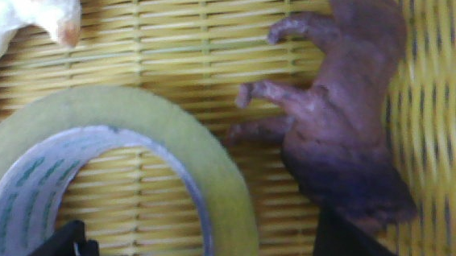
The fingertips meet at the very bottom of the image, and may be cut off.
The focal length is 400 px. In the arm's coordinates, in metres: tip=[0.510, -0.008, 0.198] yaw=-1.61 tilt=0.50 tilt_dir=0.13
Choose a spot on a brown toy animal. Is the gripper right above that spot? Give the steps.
Brown toy animal: at (329, 131)
Going straight down, the gripper lands at: (209, 241)
Offset right in the image ≈ 0.045 m
Offset up in the image ≈ 0.038 m
Image right, in the arm's axes = (cos(yaw), sin(yaw)) = (cos(-1.61), sin(-1.61)) = (-0.039, -0.999)
Image up, in the arm's axes = (-sin(yaw), cos(yaw)) = (0.999, -0.039)
Move = offset right * image right + offset up * image up = 0.045 * (-0.039, -0.999) + 0.038 * (0.999, -0.039) = (0.036, -0.046) m
Goal = tip + move = (0.510, -0.008) + (0.036, -0.046) = (0.546, -0.054) m
Distance to move = sqrt(0.036^2 + (-0.046)^2) = 0.058 m
Lined up (within 0.02 m)? 0.058 >= 0.02, so no
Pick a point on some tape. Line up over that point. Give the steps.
Tape: at (16, 177)
Going straight down, the gripper lands at: (209, 241)
Offset right in the image ≈ -0.069 m
Offset up in the image ≈ 0.023 m
Image right, in the arm's axes = (cos(yaw), sin(yaw)) = (cos(-1.61), sin(-1.61)) = (-0.039, -0.999)
Image up, in the arm's axes = (-sin(yaw), cos(yaw)) = (0.999, -0.039)
Move = offset right * image right + offset up * image up = -0.069 * (-0.039, -0.999) + 0.023 * (0.999, -0.039) = (0.026, 0.068) m
Goal = tip + move = (0.510, -0.008) + (0.026, 0.068) = (0.536, 0.060) m
Distance to move = sqrt(0.026^2 + 0.068^2) = 0.073 m
Lined up already (within 0.02 m)? 0.073 >= 0.02, so no
